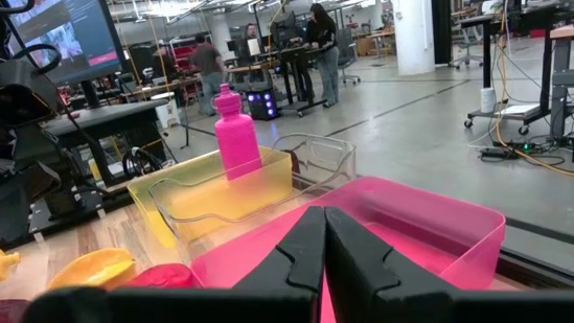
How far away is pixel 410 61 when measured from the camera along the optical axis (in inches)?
229.21

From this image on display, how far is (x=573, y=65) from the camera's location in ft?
8.481

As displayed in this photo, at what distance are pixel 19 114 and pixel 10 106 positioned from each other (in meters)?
0.011

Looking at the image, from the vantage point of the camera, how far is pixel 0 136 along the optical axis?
310 millimetres

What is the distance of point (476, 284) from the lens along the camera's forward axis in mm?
302

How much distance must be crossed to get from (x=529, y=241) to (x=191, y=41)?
18.148 ft

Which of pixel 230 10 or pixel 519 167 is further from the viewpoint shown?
pixel 230 10

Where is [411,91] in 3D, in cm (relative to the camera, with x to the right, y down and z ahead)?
(196.2, -110.4, 530.0)

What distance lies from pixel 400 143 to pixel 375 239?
337.3cm

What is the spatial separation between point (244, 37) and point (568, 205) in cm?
511.7

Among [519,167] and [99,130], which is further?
[519,167]

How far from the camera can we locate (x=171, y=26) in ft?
18.497

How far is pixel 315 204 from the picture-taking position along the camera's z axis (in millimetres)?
423

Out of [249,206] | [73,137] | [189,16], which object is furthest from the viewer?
[189,16]

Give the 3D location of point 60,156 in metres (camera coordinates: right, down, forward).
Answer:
(-0.410, -0.009, 0.611)

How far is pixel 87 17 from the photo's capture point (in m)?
0.939

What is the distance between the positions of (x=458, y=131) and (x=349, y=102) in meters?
2.230

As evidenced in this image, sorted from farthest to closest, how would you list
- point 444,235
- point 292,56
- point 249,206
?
point 292,56 → point 249,206 → point 444,235

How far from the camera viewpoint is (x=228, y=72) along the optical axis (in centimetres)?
575.2

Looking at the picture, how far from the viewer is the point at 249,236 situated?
370 millimetres

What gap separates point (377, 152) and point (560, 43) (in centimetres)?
157.5

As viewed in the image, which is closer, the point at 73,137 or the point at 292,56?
the point at 73,137

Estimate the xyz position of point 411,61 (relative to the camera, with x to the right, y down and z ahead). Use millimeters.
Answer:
(2156, -1739, 5817)
